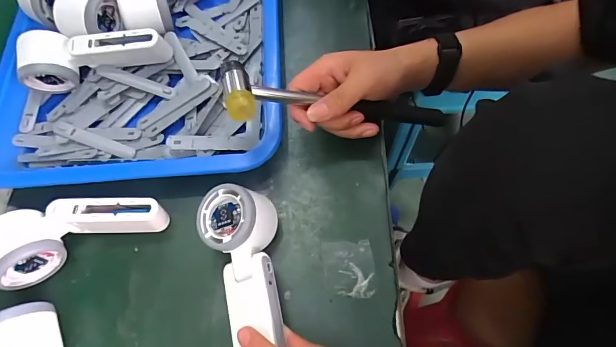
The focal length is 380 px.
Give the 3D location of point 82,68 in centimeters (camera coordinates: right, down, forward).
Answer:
(-26.7, -12.4, 44.6)

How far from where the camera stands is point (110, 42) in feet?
1.359

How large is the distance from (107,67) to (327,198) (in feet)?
0.972

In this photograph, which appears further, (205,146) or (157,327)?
(205,146)

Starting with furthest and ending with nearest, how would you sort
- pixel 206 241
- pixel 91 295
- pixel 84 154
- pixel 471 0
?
pixel 471 0 > pixel 84 154 > pixel 91 295 > pixel 206 241

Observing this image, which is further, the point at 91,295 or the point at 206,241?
the point at 91,295

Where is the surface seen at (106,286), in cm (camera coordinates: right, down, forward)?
(-19.7, 11.1, 37.5)

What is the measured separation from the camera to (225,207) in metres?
0.336

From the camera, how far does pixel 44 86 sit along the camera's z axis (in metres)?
0.441

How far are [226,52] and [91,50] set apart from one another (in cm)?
14.4

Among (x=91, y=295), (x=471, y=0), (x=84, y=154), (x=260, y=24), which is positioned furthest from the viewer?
(x=471, y=0)

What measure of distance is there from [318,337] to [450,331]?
1.583 ft

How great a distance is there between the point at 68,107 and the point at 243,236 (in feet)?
0.940

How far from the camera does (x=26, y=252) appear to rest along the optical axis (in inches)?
13.31

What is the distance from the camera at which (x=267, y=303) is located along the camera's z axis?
0.311 meters

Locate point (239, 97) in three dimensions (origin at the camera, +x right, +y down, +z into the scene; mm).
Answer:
(-56, -62, 307)

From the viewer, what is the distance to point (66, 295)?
0.372m

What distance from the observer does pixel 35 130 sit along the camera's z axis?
0.432m

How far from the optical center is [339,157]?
407mm

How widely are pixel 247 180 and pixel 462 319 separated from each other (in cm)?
42.6

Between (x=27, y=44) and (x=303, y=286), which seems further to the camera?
(x=27, y=44)

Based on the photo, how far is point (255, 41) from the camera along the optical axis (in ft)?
1.486

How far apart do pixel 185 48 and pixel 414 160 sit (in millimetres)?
759
